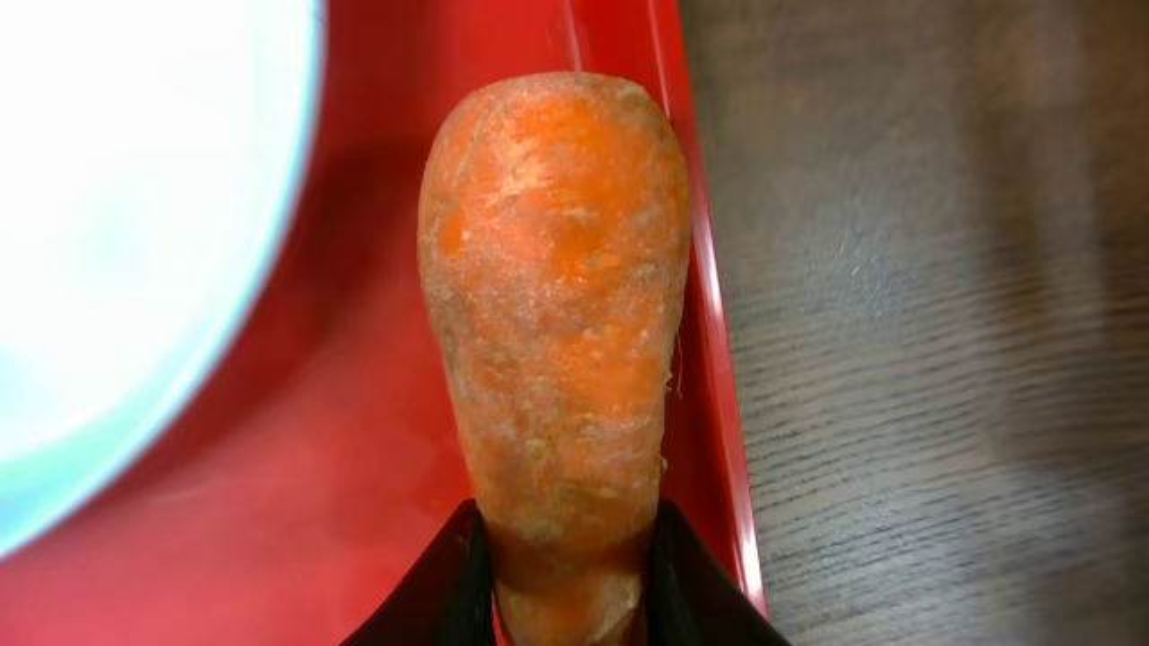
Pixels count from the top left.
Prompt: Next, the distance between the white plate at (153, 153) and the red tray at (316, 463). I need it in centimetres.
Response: The distance is about 6.1 centimeters.

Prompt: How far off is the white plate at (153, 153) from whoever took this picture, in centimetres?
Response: It's 9.8 centimeters away.

